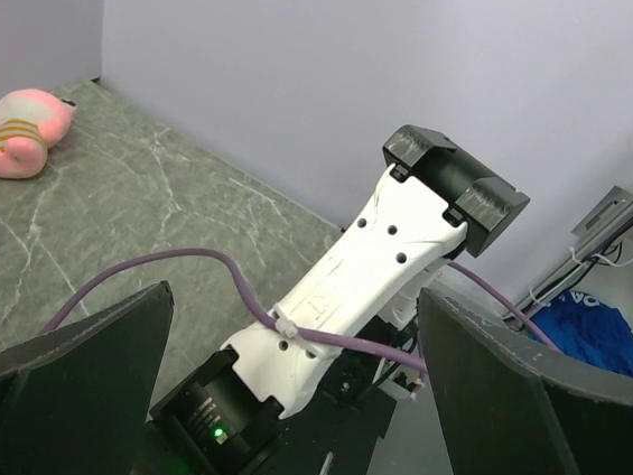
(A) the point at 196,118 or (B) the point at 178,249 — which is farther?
(A) the point at 196,118

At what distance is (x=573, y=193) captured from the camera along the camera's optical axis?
70.9 centimetres

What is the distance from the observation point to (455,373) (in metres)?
0.109

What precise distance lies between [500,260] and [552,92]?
1.017ft

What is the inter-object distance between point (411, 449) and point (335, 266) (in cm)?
41.3

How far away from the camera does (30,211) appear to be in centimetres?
63.7

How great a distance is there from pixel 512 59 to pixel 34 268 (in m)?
0.733

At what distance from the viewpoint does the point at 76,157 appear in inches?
29.43

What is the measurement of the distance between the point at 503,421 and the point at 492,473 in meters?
0.014

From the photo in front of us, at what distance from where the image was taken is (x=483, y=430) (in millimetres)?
92

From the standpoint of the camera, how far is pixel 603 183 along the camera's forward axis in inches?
26.92

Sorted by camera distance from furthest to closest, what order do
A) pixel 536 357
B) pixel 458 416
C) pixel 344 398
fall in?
pixel 344 398 → pixel 458 416 → pixel 536 357

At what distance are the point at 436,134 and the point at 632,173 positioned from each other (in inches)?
20.27

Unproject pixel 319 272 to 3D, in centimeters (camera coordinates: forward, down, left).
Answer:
(29.6, 2.4, -0.2)

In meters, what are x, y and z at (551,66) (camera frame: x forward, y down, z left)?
(0.630, -0.245, -0.337)

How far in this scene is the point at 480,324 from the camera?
0.106 meters

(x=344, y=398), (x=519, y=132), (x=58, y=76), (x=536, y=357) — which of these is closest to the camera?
(x=536, y=357)

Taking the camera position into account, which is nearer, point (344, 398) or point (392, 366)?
point (344, 398)

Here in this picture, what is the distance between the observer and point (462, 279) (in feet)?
2.848

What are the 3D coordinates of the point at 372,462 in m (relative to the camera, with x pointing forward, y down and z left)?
(0.553, 0.287, -0.071)

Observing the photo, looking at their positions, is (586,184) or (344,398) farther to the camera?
(586,184)

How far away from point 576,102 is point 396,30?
11.35 inches

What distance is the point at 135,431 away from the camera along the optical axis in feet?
0.388
